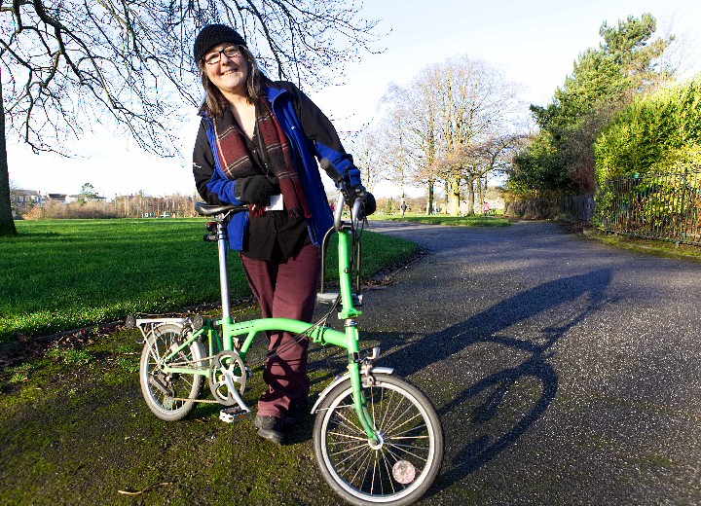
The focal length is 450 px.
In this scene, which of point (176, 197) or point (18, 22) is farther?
point (176, 197)

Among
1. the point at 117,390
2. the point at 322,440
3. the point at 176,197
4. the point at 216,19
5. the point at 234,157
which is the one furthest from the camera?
the point at 176,197

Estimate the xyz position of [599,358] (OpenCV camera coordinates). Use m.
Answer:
(2.10, 0.89, 3.80)

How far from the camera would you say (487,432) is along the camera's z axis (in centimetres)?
268

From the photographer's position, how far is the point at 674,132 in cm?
1120

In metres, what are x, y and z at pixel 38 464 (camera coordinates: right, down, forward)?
(-1.63, 1.10, 2.35)

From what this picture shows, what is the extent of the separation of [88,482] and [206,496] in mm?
626

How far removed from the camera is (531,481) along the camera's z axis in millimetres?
2223

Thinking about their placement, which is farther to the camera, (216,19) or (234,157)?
(216,19)

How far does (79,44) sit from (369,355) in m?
13.1

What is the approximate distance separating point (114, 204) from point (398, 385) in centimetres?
5521

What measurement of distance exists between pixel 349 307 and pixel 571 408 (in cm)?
182

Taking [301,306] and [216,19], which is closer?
[301,306]

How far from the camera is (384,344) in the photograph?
4184 mm

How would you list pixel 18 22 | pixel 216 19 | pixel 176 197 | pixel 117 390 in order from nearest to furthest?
pixel 117 390
pixel 216 19
pixel 18 22
pixel 176 197

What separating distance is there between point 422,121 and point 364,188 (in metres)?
38.8

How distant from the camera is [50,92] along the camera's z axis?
1234 cm

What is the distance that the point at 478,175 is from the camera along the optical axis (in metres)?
36.3

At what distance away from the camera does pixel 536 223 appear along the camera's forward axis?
1041 inches

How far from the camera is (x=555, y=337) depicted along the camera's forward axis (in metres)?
4.36

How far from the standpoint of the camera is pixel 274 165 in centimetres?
246

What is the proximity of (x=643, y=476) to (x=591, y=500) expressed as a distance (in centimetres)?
39

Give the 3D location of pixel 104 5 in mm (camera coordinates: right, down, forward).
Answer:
(-5108, -5148, 9344)
